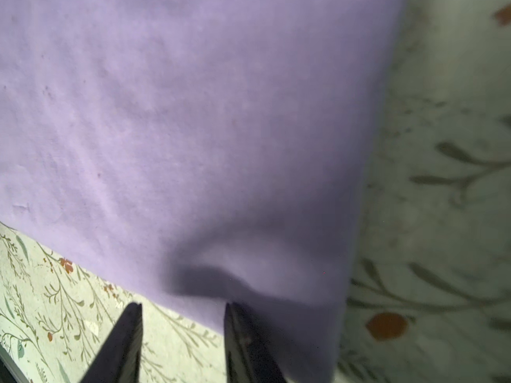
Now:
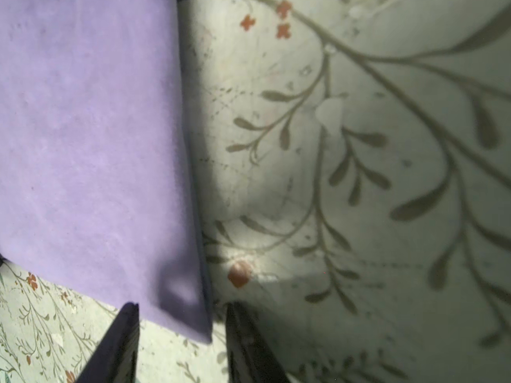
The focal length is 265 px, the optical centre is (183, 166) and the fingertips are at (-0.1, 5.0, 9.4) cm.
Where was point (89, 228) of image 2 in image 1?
[181, 234]
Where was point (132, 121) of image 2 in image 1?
[285, 121]
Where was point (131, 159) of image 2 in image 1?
[270, 167]
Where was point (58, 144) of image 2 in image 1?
[149, 130]
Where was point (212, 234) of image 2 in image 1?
[353, 273]
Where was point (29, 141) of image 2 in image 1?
[104, 119]
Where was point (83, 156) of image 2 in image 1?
[187, 150]
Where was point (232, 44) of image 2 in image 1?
[468, 41]
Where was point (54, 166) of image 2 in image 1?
[139, 155]
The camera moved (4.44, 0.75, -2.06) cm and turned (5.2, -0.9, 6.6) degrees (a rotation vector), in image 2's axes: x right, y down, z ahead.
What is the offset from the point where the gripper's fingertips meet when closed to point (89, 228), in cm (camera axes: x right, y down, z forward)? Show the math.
Match in image 1: (181, 234)
Lens distortion: small
Without the rotation = (181, 234) rotated by (-5.2, 0.9, -6.6) degrees = (195, 260)
Disparity in x = 195 - 89 = 106 px
Pixels from centre = 195 - 183 = 12 px
Depth = (focal length * move right - pixels from centre * move ahead) / disparity = (265 * 4.44 - 12 * (-2.06)) / 106 = (1176.6 - (-24.72)) / 106 = 1201.32 / 106 = 11.3 cm
Right of the camera = (x - centre x) * depth / focal length = (89 - 183) * 11.3 / 265 = -4.0 cm
Down from the camera = (y - centre y) * depth / focal length = (228 - 166) * 11.3 / 265 = 2.6 cm
Offset = (right, down, depth) - fingertips = (-4.0, 2.6, 11.3) - (-0.1, 5.0, 9.4) = (-3.9, -2.4, 1.9) cm
Between the fingers? no
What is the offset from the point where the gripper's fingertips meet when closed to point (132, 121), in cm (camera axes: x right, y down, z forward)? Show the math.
Match in image 1: (285, 121)
Lens distortion: small
Without the rotation = (285, 121) rotated by (-5.2, 0.9, -6.6) degrees = (284, 134)
Disparity in x = 284 - 132 = 152 px
Pixels from centre = 284 - 183 = 101 px
Depth = (focal length * move right - pixels from centre * move ahead) / disparity = (265 * 4.44 - 101 * (-2.06)) / 152 = (1176.6 - (-208.06)) / 152 = 1384.66 / 152 = 9.1 cm
Right of the camera = (x - centre x) * depth / focal length = (132 - 183) * 9.1 / 265 = -1.8 cm
Down from the camera = (y - centre y) * depth / focal length = (121 - 166) * 9.1 / 265 = -1.5 cm
Offset = (right, down, depth) - fingertips = (-1.8, -1.5, 9.1) - (-0.1, 5.0, 9.4) = (-1.7, -6.5, -0.3) cm
Between the fingers? no
